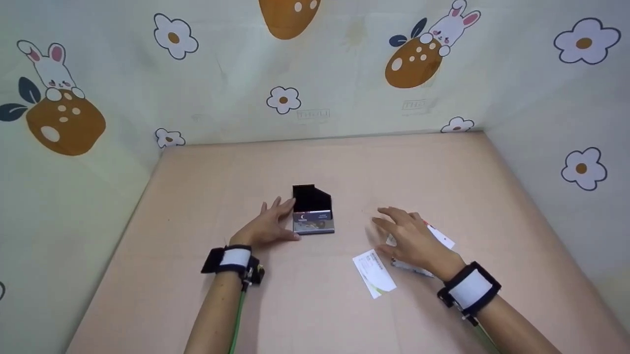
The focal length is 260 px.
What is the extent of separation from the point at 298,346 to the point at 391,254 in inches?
9.27

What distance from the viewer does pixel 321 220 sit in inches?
24.14

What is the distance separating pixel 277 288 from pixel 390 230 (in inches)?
10.02

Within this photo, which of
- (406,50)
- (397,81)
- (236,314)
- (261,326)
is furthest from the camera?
(397,81)

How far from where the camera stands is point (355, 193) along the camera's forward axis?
2.156 ft

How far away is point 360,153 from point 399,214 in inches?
10.63

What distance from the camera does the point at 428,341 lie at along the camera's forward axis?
17.75 inches

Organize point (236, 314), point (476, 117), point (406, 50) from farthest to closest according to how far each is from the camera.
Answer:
point (476, 117)
point (406, 50)
point (236, 314)

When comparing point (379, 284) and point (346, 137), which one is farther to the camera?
point (346, 137)

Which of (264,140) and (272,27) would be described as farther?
(264,140)

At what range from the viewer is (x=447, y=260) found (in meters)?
0.433

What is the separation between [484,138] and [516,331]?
0.591 meters

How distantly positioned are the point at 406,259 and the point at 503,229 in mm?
288

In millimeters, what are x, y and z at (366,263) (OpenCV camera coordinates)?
(101, 188, 548)

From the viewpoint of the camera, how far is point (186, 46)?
0.541 m

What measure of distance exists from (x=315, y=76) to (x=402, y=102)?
25.5cm

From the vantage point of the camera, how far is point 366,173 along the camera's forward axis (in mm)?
693

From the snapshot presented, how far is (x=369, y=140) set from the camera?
79.5 cm

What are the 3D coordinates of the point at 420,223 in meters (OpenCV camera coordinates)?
(0.200, 0.095, 0.504)

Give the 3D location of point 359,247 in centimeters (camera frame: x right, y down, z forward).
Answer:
(9.0, 16.1, 56.9)

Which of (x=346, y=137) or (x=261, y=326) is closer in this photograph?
(x=261, y=326)

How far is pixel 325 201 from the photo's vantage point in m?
0.645

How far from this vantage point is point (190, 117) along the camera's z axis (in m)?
0.712
